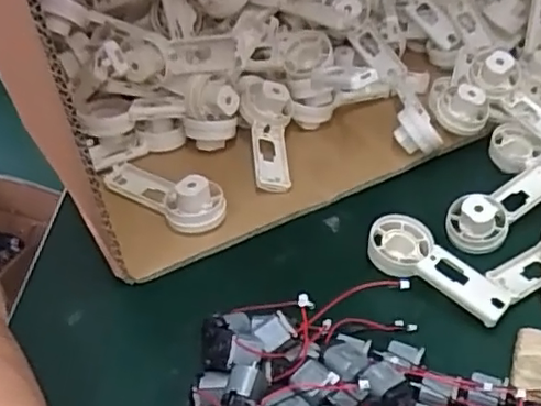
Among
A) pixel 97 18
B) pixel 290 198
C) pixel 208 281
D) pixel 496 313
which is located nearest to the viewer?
pixel 496 313

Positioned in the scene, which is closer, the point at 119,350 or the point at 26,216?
the point at 119,350

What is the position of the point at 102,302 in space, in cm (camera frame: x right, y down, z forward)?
(-10.1, 6.0, 40.8)

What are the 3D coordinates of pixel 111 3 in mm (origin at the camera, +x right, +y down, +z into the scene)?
(-126, -159, 540)

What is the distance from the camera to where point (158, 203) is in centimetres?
45.8

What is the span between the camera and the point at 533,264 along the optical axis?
408 millimetres

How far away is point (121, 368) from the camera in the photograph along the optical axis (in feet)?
1.212

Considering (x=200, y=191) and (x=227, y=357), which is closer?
(x=227, y=357)

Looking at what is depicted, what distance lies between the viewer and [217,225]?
43.7cm

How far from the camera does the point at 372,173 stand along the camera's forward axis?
0.475m

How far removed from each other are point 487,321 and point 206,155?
0.241m

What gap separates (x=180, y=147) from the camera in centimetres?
50.0

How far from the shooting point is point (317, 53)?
506 mm

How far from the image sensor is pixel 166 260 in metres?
0.421

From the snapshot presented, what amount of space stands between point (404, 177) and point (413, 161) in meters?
0.015

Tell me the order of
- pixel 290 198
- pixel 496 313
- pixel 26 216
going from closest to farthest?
pixel 496 313 → pixel 290 198 → pixel 26 216

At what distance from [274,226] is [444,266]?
0.390ft

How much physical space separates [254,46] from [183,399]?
290 millimetres

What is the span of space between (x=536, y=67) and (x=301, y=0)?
20.7cm

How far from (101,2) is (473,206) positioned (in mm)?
337

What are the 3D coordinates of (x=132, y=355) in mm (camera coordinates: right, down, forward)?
(-77, 86, 375)

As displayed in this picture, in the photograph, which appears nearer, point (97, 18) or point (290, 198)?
point (290, 198)

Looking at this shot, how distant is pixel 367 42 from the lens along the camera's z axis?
0.576 metres
